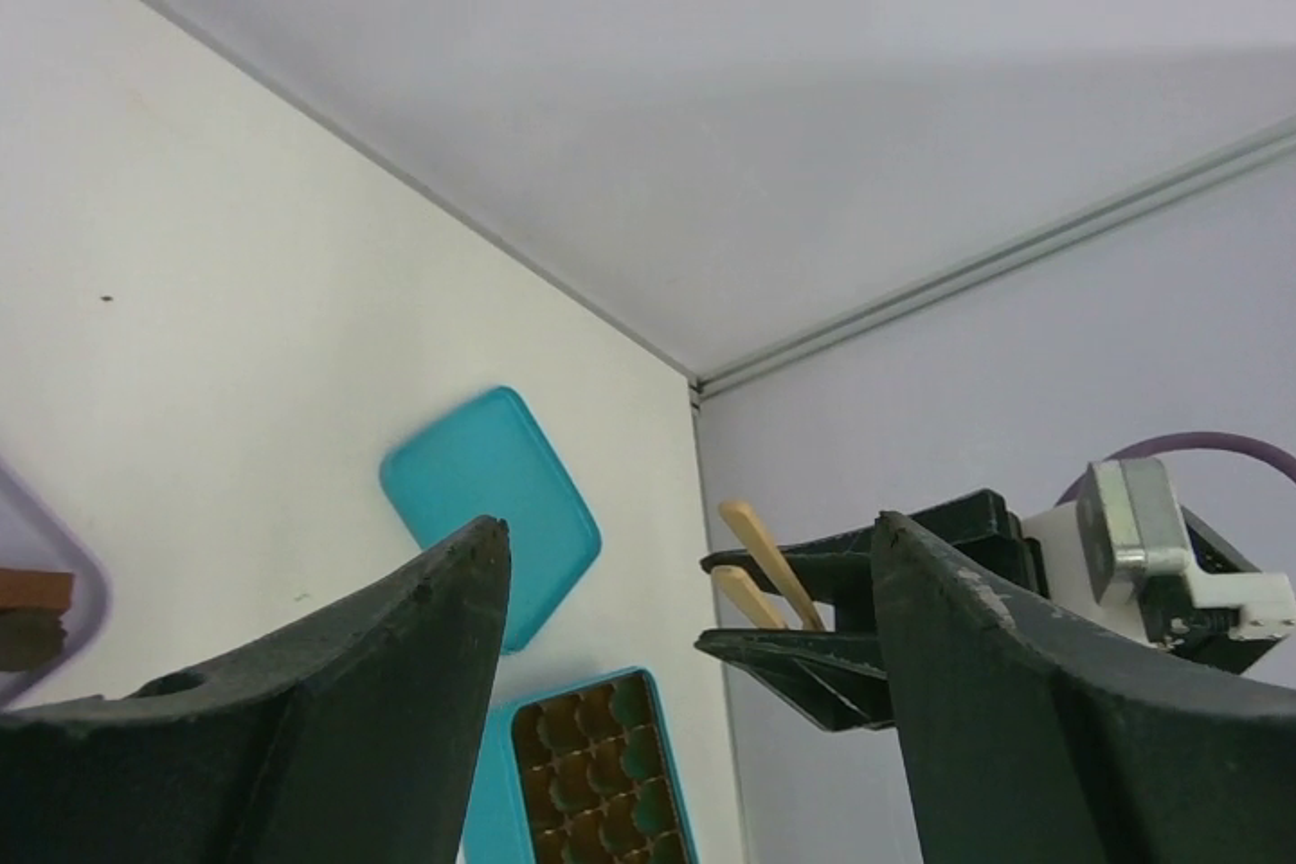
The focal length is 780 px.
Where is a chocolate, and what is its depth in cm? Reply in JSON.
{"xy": [22, 647], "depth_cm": 34.8}
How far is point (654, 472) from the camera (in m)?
0.896
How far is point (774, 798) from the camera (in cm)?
88.5
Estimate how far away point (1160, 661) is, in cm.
7.9
